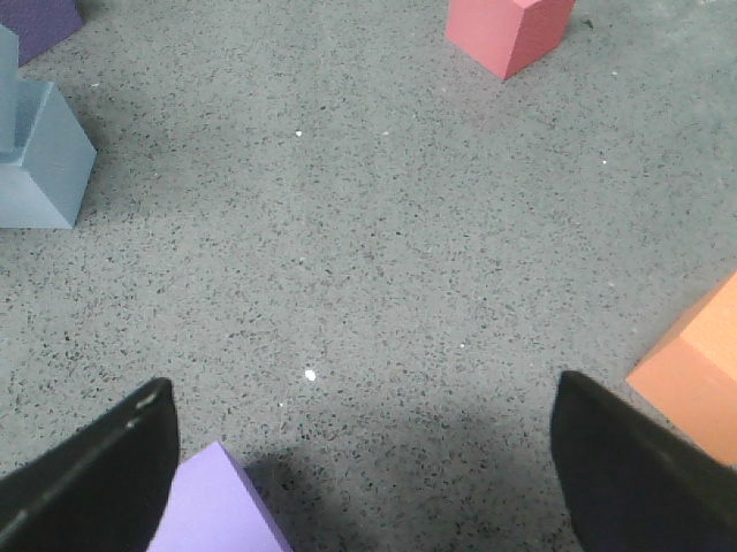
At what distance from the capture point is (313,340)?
309mm

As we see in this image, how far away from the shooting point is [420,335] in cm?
31.2

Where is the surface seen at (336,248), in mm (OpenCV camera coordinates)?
(-17, -8, 338)

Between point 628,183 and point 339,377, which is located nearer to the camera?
point 339,377

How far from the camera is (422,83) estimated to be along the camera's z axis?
16.07 inches

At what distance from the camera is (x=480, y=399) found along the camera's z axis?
0.295m

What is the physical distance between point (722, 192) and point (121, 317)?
373 millimetres

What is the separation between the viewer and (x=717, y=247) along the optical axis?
0.343 metres

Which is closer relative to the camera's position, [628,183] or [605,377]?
[605,377]

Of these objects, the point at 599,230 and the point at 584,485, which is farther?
the point at 599,230

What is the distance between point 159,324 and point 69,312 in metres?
0.051

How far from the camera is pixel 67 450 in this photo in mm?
85

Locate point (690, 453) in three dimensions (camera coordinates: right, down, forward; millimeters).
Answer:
(48, 28, 84)

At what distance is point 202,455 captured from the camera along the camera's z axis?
0.220m

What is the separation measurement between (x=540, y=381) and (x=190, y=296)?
197mm

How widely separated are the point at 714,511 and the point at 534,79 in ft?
1.272

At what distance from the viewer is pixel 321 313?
0.317m
